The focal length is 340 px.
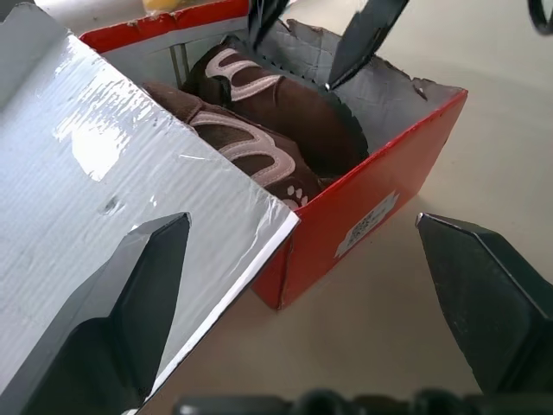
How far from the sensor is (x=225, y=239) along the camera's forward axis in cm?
12.3

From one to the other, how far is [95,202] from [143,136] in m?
0.04

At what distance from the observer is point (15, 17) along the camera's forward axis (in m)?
0.21

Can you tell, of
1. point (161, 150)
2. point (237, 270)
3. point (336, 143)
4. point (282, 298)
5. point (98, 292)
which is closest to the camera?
point (98, 292)

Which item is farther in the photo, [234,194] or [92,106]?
[92,106]

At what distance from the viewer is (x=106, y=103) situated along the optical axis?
0.567 feet

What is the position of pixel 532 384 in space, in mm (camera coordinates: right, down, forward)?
(48, 33, 63)

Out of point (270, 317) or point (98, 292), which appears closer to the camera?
point (98, 292)

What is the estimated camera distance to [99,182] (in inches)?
6.05

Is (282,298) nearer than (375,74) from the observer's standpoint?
Yes

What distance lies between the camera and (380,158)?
15.3cm

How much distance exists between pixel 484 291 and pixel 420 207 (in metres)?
0.18

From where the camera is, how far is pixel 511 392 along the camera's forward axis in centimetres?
6.7

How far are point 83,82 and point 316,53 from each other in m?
0.17

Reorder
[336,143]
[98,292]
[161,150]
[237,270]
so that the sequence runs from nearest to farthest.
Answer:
1. [98,292]
2. [237,270]
3. [161,150]
4. [336,143]

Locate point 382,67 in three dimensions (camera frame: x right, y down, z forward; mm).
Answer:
(70, -94, 228)

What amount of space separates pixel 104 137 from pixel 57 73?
0.238ft

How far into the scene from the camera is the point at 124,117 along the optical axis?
0.539ft

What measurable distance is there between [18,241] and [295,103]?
161 millimetres

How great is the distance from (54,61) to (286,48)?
0.554 ft

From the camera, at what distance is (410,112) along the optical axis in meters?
0.23

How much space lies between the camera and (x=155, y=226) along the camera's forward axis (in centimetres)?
8.5

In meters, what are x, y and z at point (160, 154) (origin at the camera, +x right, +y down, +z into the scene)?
(-0.051, -0.023, 0.148)
